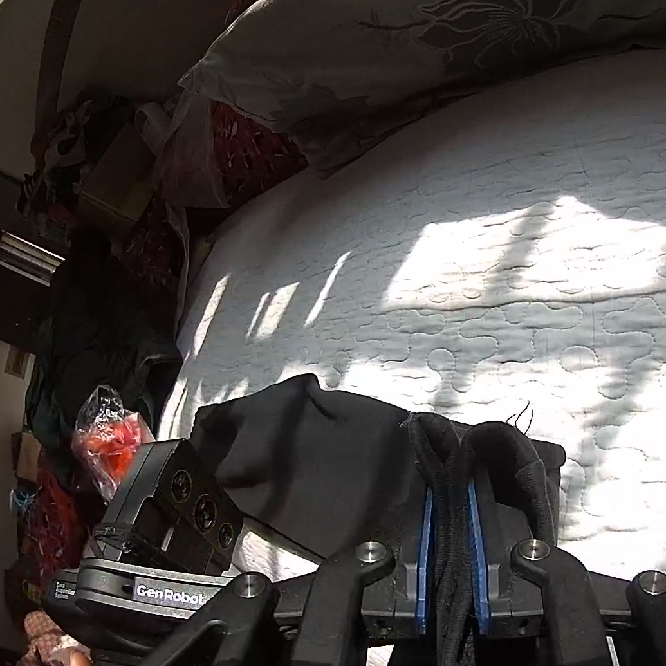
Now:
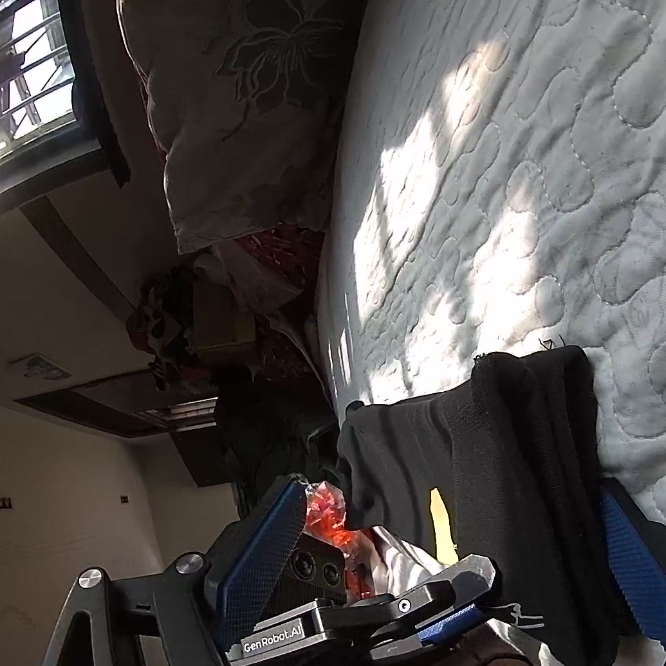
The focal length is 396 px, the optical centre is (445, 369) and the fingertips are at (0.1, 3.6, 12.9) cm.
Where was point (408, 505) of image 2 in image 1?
[351, 515]
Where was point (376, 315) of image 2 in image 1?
[426, 313]
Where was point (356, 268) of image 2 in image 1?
[415, 251]
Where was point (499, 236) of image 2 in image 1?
out of view
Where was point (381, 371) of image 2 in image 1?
[387, 366]
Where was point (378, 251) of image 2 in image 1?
[489, 265]
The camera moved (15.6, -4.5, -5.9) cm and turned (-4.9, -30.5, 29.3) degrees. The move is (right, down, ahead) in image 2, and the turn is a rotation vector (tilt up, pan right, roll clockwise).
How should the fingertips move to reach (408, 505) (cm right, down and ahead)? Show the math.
Same point in image 1: (351, 515)
Lens distortion: small
Corrected for the turn = (351, 515) rotated by (4.9, 30.5, -29.3) degrees = (638, 459)
Shift in x = 638 - 408 = 230 px
Pixels from centre = 638 - 445 = 193 px
Depth = (focal length * move right - pixels from centre * move ahead) / shift = (396 * 15.6 - 193 * (-5.9)) / 230 = (6177.6 - (-1138.7)) / 230 = 7316.3 / 230 = 31.8 cm
Right of the camera ≈ -3.2 cm
Down from the camera ≈ 11.4 cm
From the fingertips = (right, down, depth) - fingertips = (-3.2, 11.4, 31.8) - (0.1, 3.6, 12.9) = (-3.3, 7.8, 18.9) cm
Between the fingers? no
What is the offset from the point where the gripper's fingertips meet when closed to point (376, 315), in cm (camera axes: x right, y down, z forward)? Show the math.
Same point in image 1: (426, 313)
Lens distortion: small
Corrected for the turn = (426, 313) rotated by (4.9, 30.5, -29.3) degrees = (604, 232)
Shift in x = 604 - 376 = 228 px
Pixels from centre = 604 - 445 = 159 px
Depth = (focal length * move right - pixels from centre * move ahead) / shift = (396 * 15.6 - 159 * (-5.9)) / 228 = (6177.6 - (-938.1)) / 228 = 7115.7 / 228 = 31.2 cm
Right of the camera = (x - centre x) * depth / focal length = (376 - 445) * 31.2 / 396 = -5.4 cm
Down from the camera = (y - centre y) * depth / focal length = (315 - 369) * 31.2 / 396 = -4.3 cm
From the fingertips = (right, down, depth) - fingertips = (-5.4, -4.3, 31.2) - (0.1, 3.6, 12.9) = (-5.5, -7.9, 18.3) cm
Between the fingers? no
